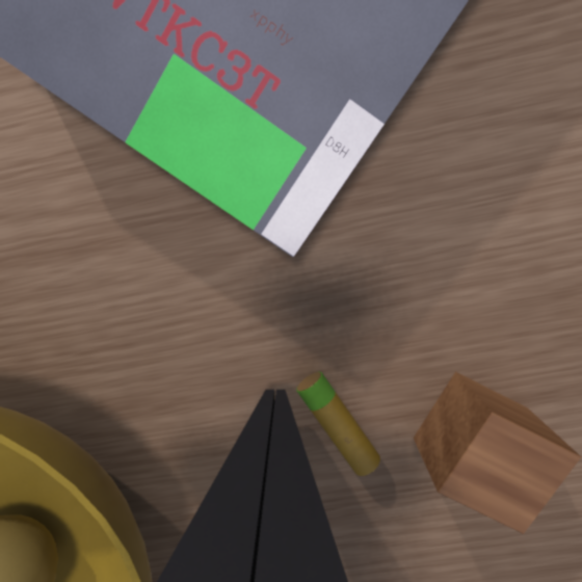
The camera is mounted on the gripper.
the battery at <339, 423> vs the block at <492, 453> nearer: block
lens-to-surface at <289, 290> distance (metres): 0.180
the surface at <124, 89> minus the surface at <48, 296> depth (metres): -0.053
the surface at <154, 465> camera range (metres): 0.201
